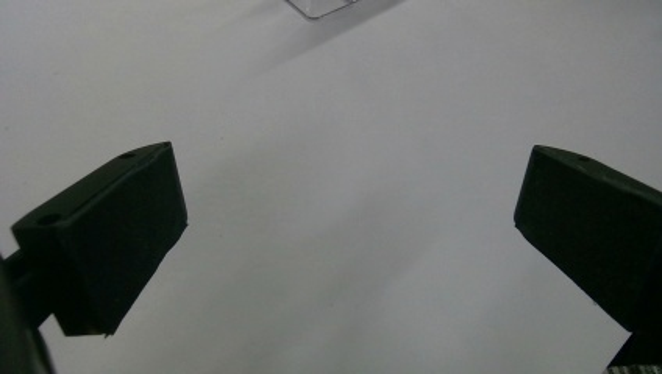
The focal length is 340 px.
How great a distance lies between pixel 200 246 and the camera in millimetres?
180

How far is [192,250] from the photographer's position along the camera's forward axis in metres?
0.18

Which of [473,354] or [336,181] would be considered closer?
[473,354]

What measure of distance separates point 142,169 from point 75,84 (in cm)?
22.4

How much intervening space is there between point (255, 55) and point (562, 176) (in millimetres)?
235

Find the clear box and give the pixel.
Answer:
(323, 8)

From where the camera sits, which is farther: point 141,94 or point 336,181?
point 141,94

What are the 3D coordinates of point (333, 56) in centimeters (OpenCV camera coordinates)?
(0.2, -10.1, 26.1)

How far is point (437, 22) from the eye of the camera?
288 mm

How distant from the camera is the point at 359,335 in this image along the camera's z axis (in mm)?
161

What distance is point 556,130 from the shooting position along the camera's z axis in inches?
9.09

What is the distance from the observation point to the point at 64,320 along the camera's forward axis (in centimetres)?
6.0

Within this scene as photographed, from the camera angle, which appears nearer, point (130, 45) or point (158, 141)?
point (158, 141)

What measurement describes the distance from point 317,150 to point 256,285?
0.09 metres

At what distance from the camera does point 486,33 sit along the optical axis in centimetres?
28.3

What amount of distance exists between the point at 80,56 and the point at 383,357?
0.29 meters

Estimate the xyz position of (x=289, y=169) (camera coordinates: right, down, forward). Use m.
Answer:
(-0.025, -0.011, 0.207)

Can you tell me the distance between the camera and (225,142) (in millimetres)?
216
